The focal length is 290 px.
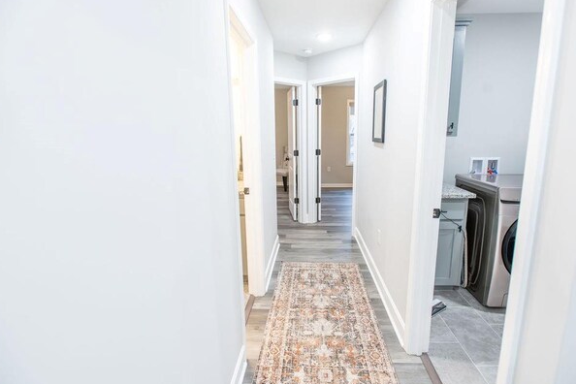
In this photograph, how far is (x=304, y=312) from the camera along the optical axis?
91.5 inches

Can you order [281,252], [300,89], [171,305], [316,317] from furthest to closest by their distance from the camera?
[300,89]
[281,252]
[316,317]
[171,305]

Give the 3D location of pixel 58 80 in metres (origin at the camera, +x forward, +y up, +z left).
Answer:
(0.49, 0.19, 0.38)

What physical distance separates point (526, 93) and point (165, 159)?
10.3 ft

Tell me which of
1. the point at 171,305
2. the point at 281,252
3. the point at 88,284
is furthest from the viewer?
the point at 281,252

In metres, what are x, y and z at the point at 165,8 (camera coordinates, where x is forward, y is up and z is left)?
(0.84, 0.53, 0.35)

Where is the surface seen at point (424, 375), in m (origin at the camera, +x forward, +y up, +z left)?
(1.70, -1.07, -0.80)

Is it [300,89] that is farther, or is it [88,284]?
[300,89]

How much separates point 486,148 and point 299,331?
2.36 meters

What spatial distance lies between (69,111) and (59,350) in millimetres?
408

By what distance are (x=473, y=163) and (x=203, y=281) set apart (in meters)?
2.71

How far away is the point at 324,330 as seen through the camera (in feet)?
6.91

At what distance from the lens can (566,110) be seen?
0.73 metres

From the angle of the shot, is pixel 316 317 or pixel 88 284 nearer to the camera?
pixel 88 284

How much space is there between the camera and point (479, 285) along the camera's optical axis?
93.7 inches

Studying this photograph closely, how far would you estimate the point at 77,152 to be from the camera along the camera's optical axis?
0.54 m

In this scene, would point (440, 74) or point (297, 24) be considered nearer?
point (440, 74)

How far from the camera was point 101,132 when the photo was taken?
1.95ft

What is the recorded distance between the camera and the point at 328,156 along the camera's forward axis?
23.6ft

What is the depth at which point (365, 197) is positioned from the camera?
3.37 meters

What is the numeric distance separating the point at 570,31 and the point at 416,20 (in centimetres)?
115

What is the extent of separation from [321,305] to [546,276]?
5.92 ft

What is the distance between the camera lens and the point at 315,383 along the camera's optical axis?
1.67 m
